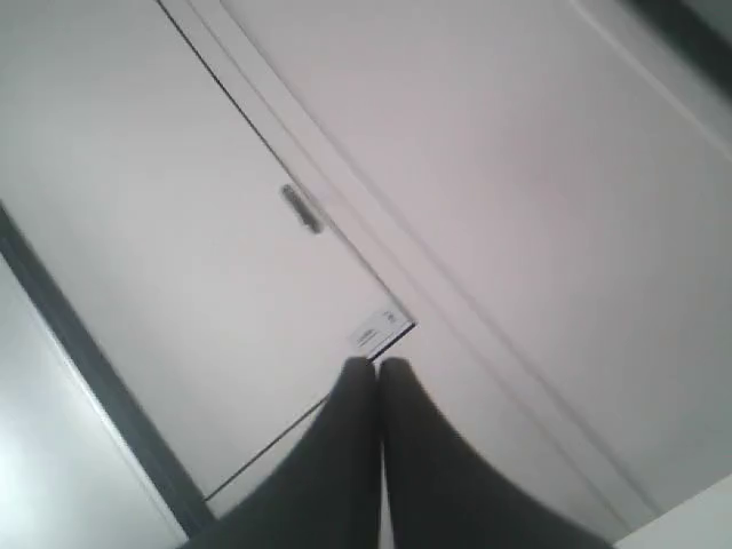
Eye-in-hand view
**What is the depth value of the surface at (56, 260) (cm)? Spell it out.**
ninety-nine centimetres

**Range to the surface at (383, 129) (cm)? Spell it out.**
ninety-two centimetres

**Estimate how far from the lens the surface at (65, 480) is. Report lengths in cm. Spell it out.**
ninety-four centimetres

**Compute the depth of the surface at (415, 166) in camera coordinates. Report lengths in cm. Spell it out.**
ninety-one centimetres

